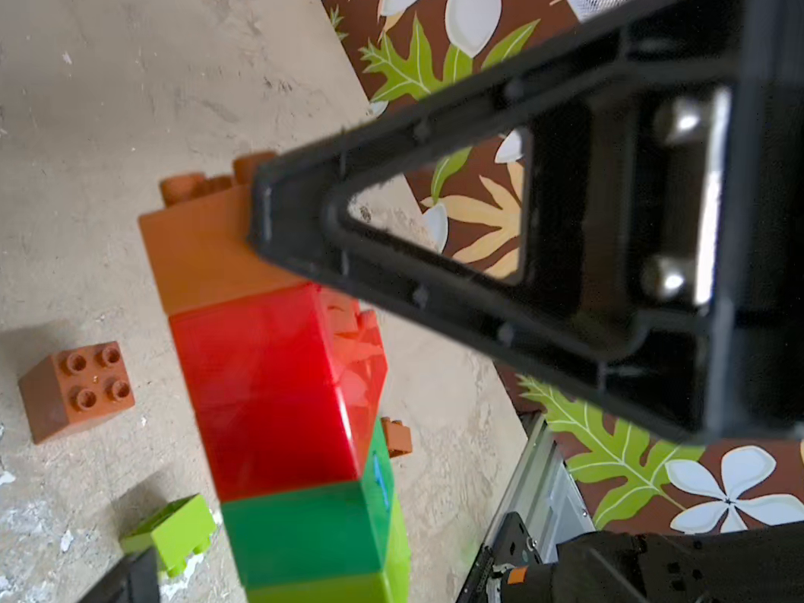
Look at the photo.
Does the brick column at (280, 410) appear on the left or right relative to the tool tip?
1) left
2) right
1
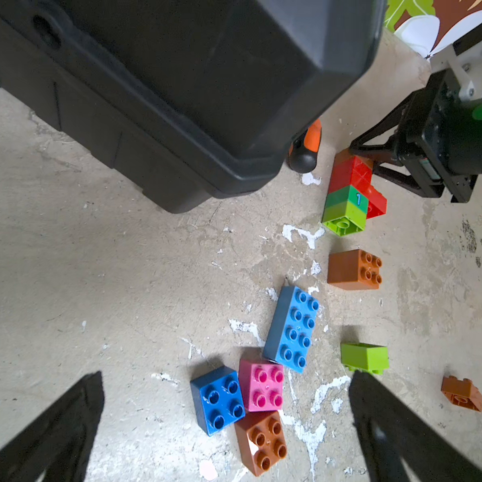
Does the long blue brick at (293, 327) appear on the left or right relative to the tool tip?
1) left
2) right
2
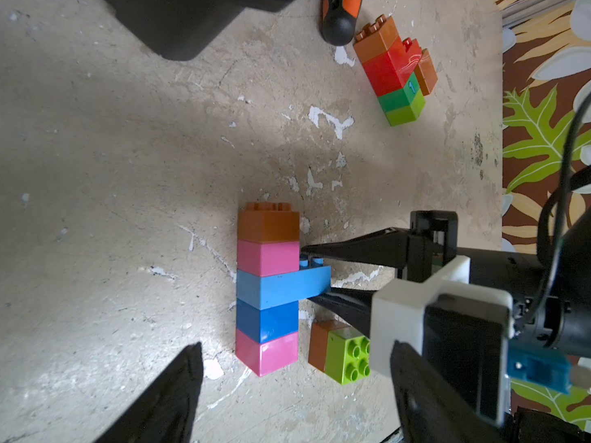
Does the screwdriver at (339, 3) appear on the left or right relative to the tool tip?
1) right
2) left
1
